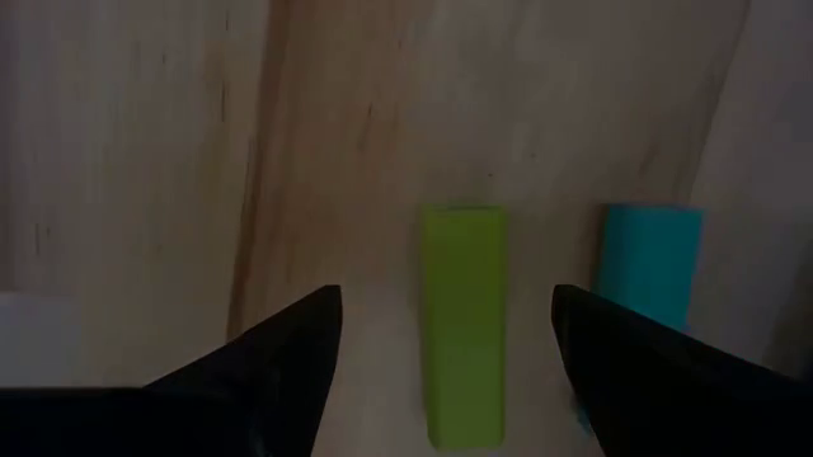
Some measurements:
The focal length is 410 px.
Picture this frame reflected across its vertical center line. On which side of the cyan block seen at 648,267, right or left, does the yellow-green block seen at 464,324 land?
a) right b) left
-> a
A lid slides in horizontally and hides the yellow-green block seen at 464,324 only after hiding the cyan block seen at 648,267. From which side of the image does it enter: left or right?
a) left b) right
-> b
